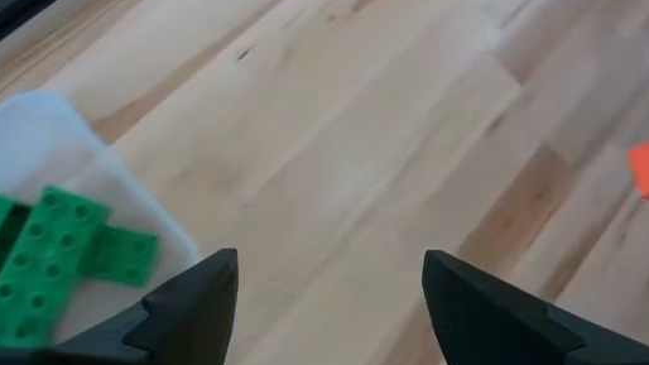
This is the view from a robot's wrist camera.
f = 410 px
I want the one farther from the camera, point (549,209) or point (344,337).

Point (549,209)

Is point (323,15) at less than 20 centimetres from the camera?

No

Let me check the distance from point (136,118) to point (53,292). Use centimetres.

Around 12.0 centimetres

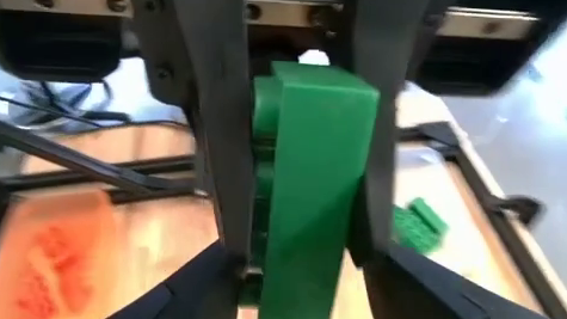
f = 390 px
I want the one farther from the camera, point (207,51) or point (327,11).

Point (327,11)

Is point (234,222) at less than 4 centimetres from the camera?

No

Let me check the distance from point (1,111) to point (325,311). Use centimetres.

Around 59.0 centimetres

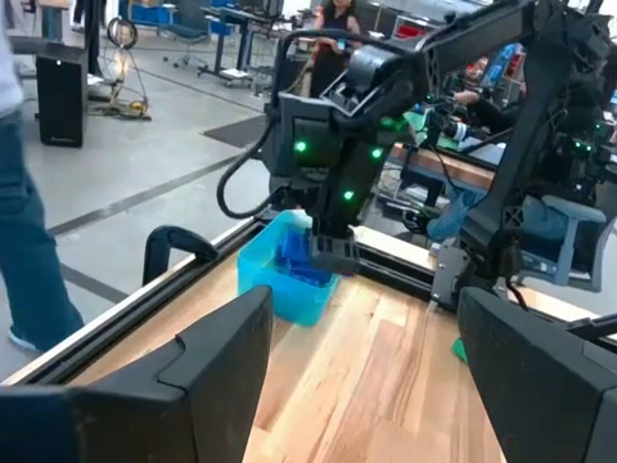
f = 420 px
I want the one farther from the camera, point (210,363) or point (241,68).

Point (241,68)

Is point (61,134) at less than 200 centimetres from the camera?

No

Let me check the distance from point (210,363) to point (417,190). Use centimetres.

Around 304.1 centimetres

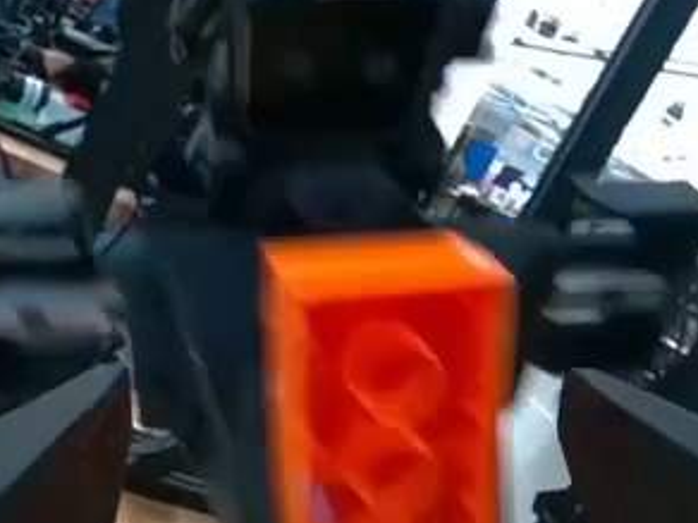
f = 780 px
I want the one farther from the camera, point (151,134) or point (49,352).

Point (151,134)

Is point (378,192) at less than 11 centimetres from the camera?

No

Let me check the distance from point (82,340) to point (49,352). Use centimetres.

Around 0.9 centimetres

